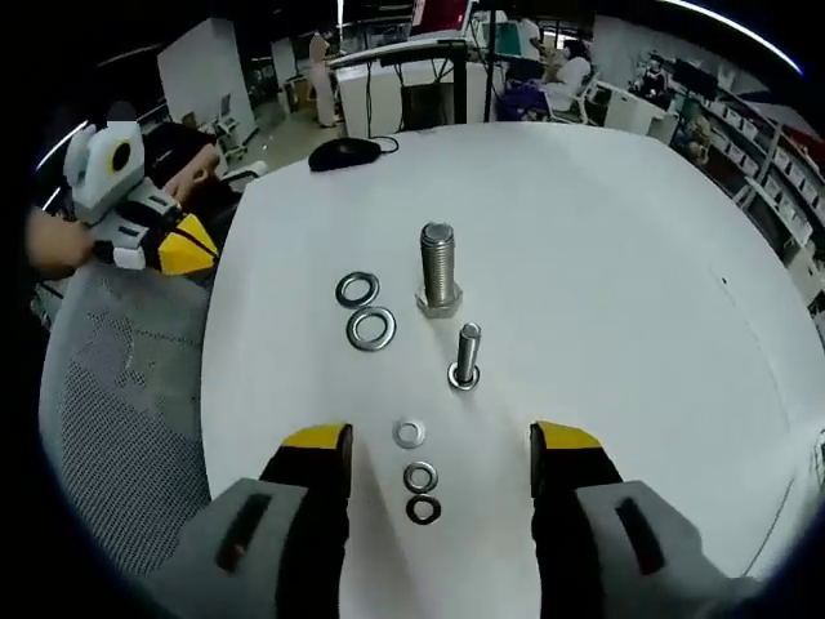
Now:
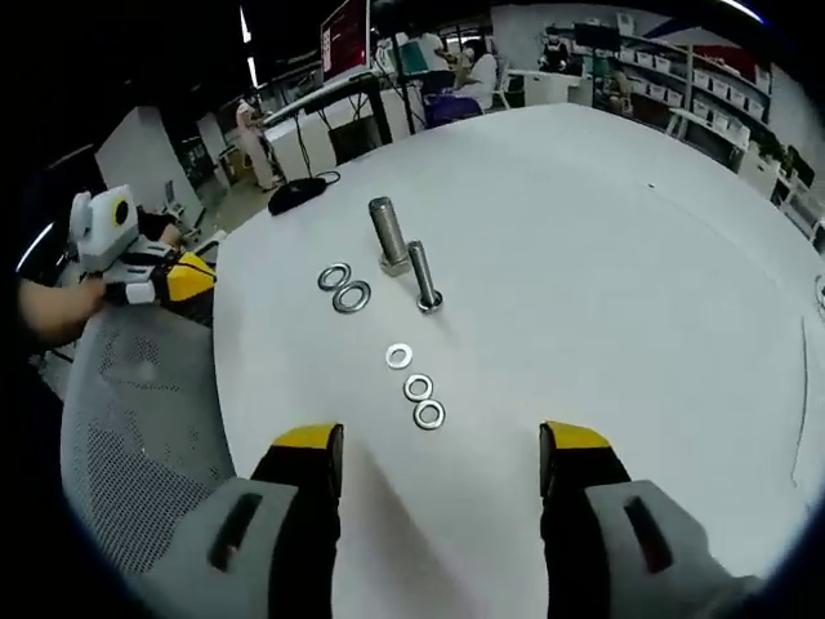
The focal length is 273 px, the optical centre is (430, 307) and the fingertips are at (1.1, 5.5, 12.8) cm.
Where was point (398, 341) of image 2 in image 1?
[413, 413]
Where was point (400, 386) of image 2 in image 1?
[403, 469]
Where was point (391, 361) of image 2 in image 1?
[399, 434]
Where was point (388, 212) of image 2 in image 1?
[445, 250]
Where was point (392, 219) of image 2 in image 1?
[447, 259]
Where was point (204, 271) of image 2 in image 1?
[203, 246]
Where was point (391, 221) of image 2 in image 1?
[445, 261]
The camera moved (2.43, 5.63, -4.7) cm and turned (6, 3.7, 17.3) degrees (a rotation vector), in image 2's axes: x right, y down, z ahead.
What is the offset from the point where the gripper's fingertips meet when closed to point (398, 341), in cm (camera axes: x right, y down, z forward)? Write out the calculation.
In image 1: (413, 413)
Lens distortion: small
Corrected for the turn = (413, 413) rotated by (-6, -3.7, -17.3) degrees = (433, 450)
Disparity in y = 450 - 341 = 109 px
Pixels from centre = 450 - 307 = 143 px
Depth = (focal length * move down - pixels from centre * move ahead) / disparity = (273 * 5.63 - 143 * (-4.7)) / 109 = (1536.99 - (-672.1)) / 109 = 2209.09 / 109 = 20.3 cm
Right of the camera = (x - centre x) * depth / focal length = (398 - 430) * 20.3 / 273 = -2.4 cm
Down from the camera = (y - centre y) * depth / focal length = (341 - 307) * 20.3 / 273 = 2.5 cm
Offset = (right, down, depth) - fingertips = (-2.4, 2.5, 20.3) - (1.1, 5.5, 12.8) = (-3.5, -3.0, 7.5) cm
Is that point where the fingertips would close? no
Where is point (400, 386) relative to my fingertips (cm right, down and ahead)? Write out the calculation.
In image 1: (403, 469)
Lens distortion: too large to triangulate
Depth ≈ 17.2 cm
Right of the camera ≈ -2.0 cm
Down from the camera ≈ 5.2 cm
Offset = (right, down, depth) - fingertips = (-2.0, 5.2, 17.2) - (1.1, 5.5, 12.8) = (-3.1, -0.3, 4.4) cm
Is that point where the fingertips would close? no
